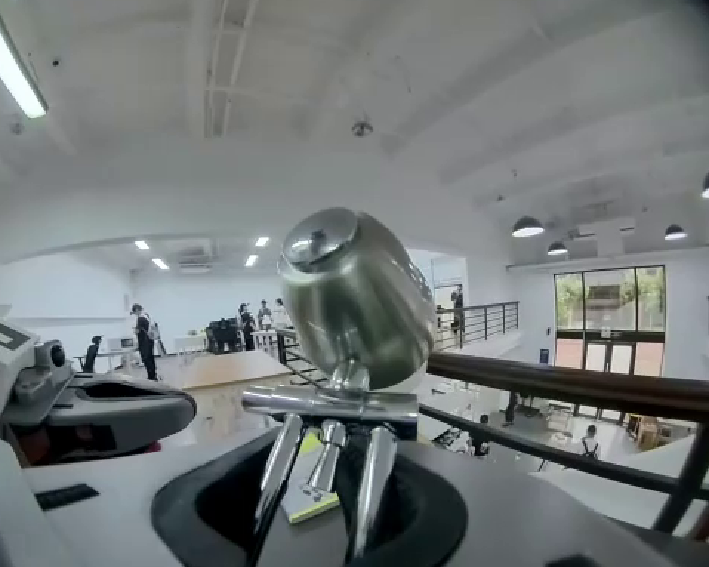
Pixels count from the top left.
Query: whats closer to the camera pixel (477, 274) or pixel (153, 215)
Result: Pixel (153, 215).
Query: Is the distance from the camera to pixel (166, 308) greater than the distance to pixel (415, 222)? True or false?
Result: true
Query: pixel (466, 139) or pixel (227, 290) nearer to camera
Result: That's pixel (466, 139).
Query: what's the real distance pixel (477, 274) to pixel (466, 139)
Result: Roughly 10.9 feet in a straight line.
